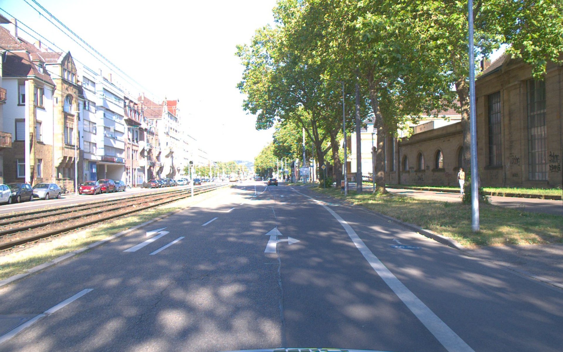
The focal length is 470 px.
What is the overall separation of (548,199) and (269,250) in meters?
18.1

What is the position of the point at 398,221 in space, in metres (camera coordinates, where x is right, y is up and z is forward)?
(4.12, -1.71, 17.41)

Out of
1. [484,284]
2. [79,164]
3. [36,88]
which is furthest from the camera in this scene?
[79,164]

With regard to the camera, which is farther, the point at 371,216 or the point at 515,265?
the point at 371,216

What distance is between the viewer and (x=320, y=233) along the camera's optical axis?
549 inches

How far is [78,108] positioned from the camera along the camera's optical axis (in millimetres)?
59008

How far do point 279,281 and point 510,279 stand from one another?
12.7ft

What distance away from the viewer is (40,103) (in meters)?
51.6

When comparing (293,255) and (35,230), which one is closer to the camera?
(293,255)

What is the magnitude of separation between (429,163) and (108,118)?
166 ft

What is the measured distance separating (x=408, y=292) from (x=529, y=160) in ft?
92.4

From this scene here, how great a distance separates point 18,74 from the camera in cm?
4918

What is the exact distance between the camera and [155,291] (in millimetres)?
6630

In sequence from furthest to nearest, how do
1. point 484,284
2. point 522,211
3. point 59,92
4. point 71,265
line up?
point 59,92, point 522,211, point 71,265, point 484,284

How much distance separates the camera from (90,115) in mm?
66046

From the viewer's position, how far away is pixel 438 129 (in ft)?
150

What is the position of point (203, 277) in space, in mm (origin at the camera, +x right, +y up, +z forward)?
(-1319, -1598, 7585)

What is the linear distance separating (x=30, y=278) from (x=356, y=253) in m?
6.35

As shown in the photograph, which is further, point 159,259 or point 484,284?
point 159,259

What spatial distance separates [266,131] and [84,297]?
4497 cm

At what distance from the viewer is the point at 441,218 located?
15.9m

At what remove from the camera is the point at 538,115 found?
29.8 metres

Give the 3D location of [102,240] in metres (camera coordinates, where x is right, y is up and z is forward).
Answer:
(-4.52, -1.58, 11.62)
